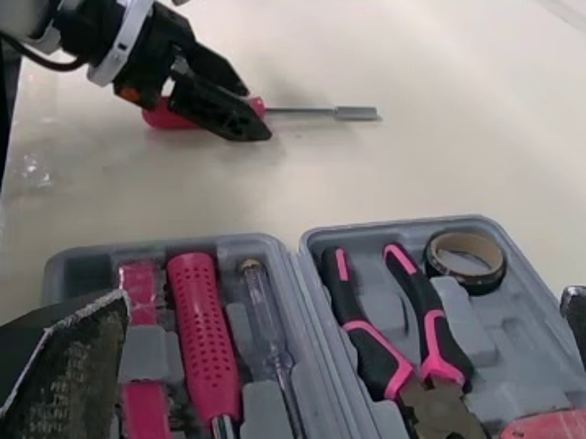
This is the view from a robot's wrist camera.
Question: so where's the small tape roll relative to the camera? x, y, z please, in m, axes x right, y down, z forward.
Answer: 0.094, -0.015, 0.348

